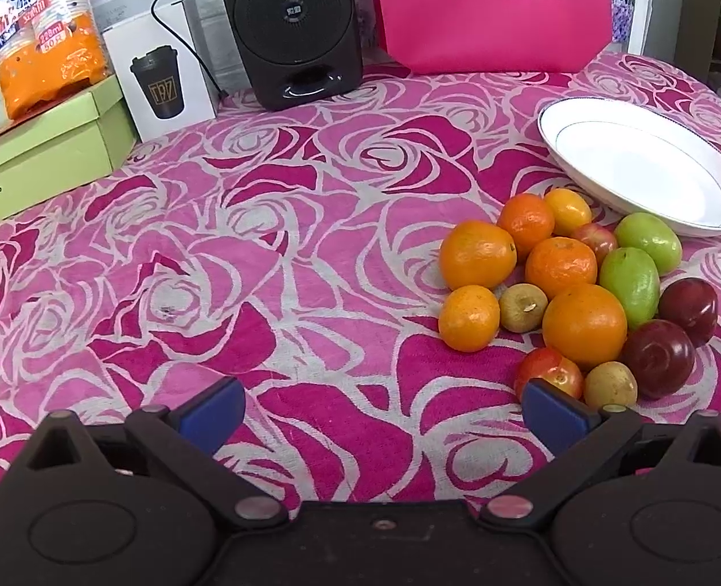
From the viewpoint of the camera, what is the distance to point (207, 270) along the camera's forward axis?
0.261 m

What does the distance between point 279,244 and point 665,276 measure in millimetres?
248

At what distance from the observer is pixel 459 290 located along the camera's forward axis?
0.204 meters

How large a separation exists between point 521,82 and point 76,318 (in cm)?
47.2

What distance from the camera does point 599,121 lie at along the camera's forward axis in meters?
0.342

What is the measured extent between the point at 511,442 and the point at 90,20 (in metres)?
0.520

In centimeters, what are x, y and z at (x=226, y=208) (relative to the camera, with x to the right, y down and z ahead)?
(-10.0, -6.3, 30.5)

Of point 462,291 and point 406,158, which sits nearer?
point 462,291

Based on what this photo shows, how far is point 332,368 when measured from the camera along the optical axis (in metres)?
0.204

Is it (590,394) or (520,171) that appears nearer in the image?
(590,394)

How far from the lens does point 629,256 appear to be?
19.3cm

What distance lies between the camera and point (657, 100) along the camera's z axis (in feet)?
1.254

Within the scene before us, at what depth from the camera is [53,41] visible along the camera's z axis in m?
0.296

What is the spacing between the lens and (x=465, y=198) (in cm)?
29.1

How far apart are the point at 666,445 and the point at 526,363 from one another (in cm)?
10.3

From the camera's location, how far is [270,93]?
40.4 centimetres

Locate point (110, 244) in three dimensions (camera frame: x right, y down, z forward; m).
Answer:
(-0.194, -0.036, 0.289)

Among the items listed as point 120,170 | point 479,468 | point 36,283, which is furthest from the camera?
point 120,170

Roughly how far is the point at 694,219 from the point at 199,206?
1.265 ft

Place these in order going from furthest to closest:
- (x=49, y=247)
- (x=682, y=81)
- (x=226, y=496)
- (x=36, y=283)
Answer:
(x=682, y=81) → (x=49, y=247) → (x=36, y=283) → (x=226, y=496)

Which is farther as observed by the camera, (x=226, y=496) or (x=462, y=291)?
(x=462, y=291)

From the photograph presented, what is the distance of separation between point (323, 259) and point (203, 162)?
185 millimetres

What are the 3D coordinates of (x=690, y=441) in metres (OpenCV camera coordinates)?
(0.068, 0.032, 0.065)
